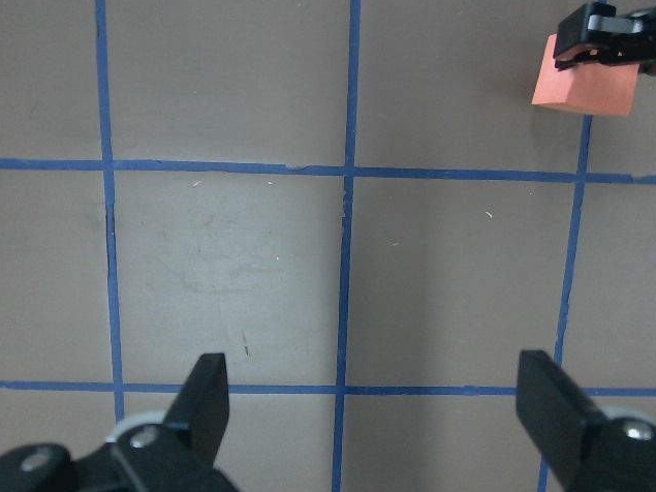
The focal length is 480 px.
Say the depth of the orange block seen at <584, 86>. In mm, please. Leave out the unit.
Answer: 409
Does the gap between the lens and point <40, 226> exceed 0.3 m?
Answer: yes
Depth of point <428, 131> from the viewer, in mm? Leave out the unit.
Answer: 478
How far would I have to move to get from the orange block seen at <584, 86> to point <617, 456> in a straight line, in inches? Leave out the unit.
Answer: 15.8
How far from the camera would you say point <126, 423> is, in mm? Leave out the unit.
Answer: 527
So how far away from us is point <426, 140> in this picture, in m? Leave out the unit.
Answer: 0.480
